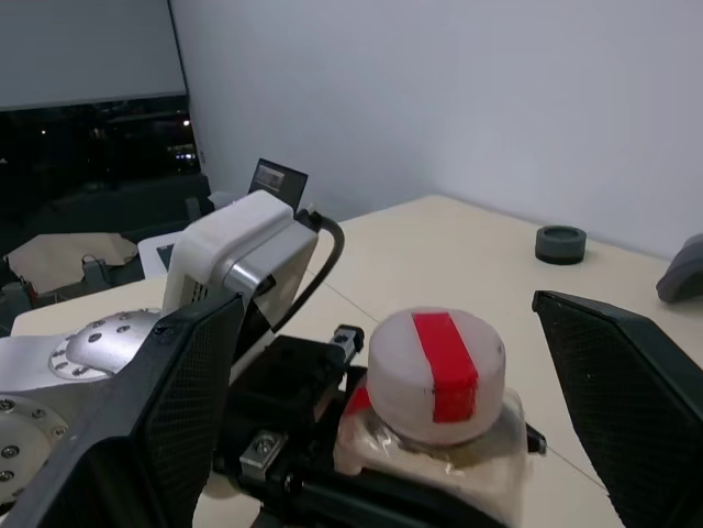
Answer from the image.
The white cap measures 33 mm across.
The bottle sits 99 mm from the camera.
